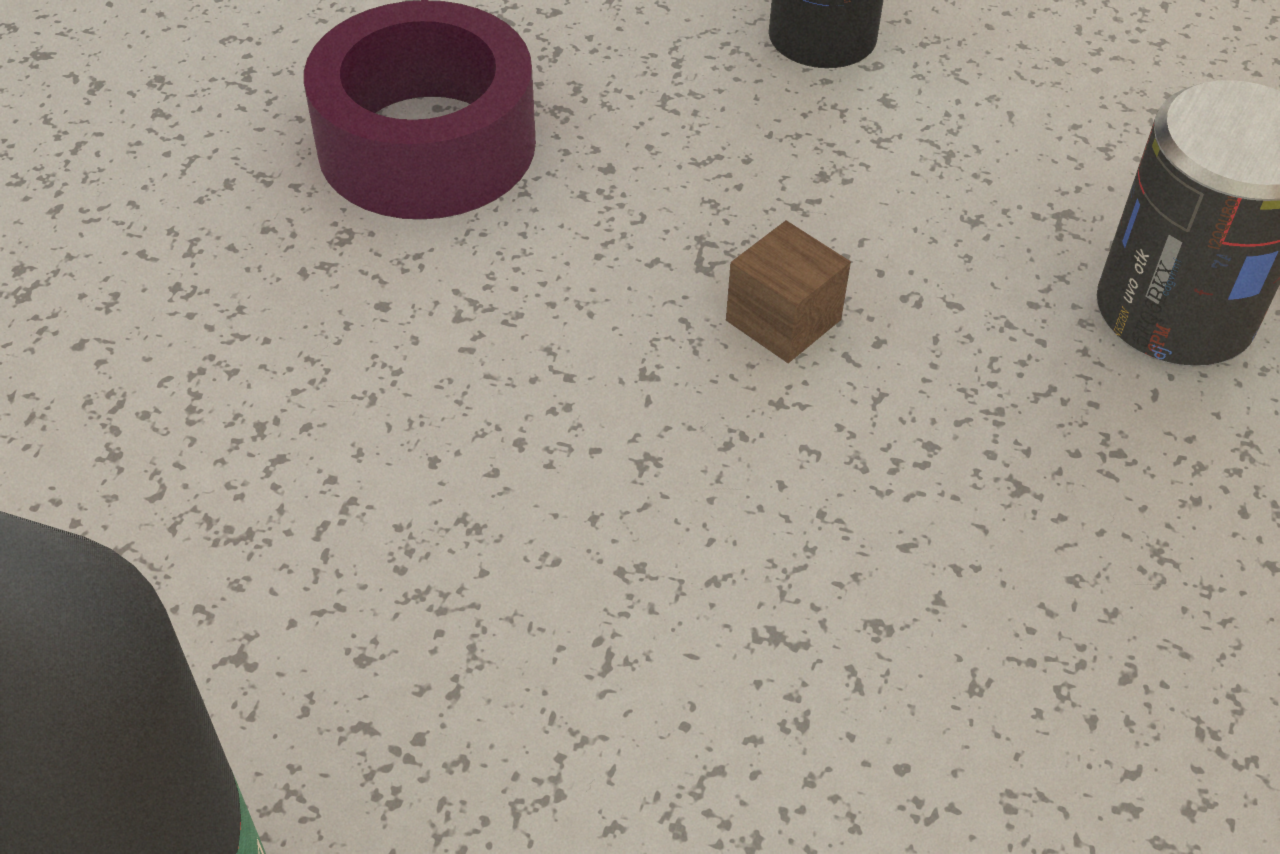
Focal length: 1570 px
The distance between the camera and the can @ (1199, 228) comes out to 65.1 centimetres.
The spot at (32, 778) sits 31.2 centimetres from the camera.
The z-distance from the camera to the spot at (28, 517) is 65.3 centimetres.
Relative to the camera, the cube @ (787, 290) sits at a depth of 68.9 centimetres.
Of the two, the spot at (352, 133) and the spot at (86, 692), the farther is the spot at (352, 133).
The camera is separated from the spot at (409, 562) by 64.2 centimetres.
In camera coordinates, the spot at (214, 331) has a depth of 72.1 centimetres.
As far as I can tell, the spot at (291, 322) is 72.5 centimetres from the camera.
